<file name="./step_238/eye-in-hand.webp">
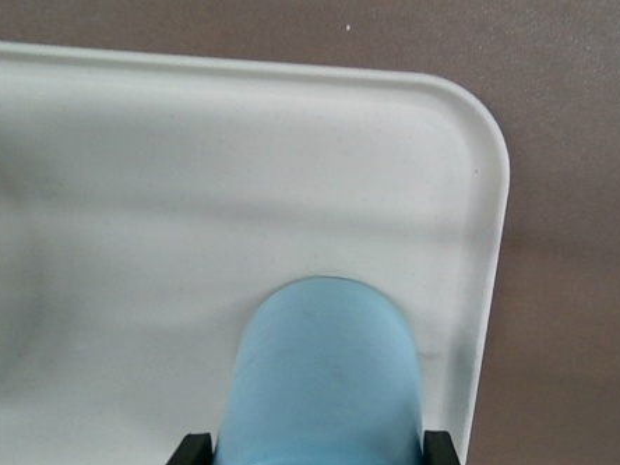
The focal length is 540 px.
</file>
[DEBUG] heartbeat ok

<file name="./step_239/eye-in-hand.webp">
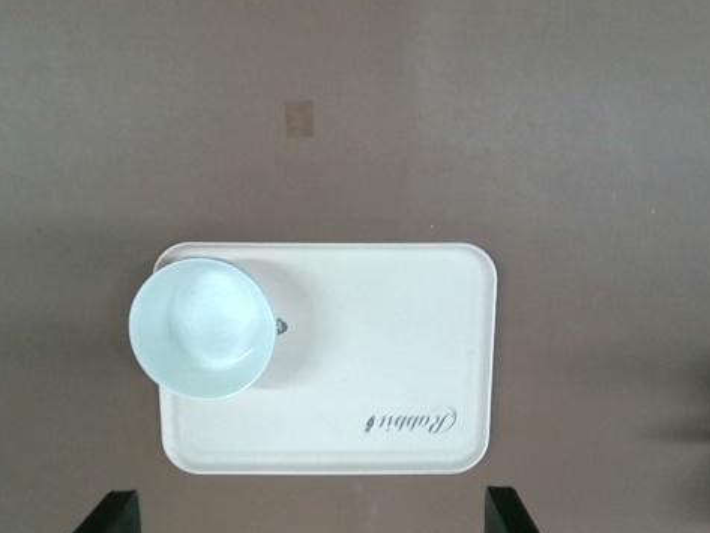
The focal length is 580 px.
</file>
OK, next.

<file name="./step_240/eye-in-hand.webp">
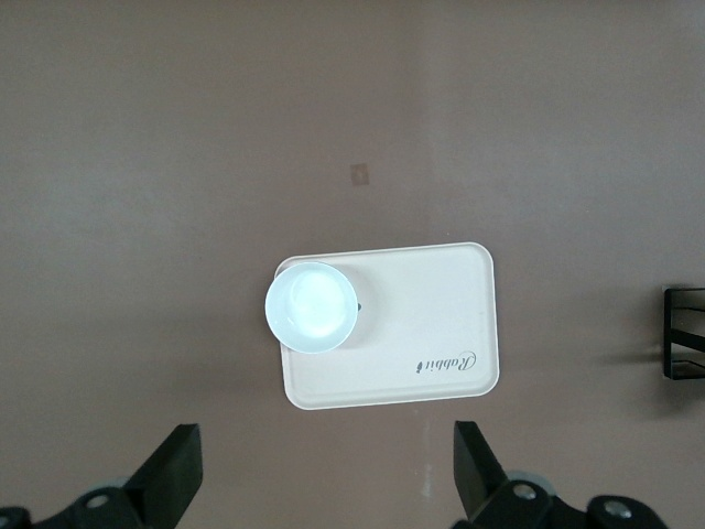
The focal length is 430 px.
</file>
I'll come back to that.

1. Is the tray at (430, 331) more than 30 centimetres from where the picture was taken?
yep
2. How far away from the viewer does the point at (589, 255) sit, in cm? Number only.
60.0
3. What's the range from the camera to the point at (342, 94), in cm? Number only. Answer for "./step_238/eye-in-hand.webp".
18.2
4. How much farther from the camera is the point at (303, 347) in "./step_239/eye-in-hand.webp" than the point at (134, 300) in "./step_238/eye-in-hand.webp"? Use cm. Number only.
32.7
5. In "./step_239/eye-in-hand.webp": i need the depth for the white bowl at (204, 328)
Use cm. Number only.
51.0
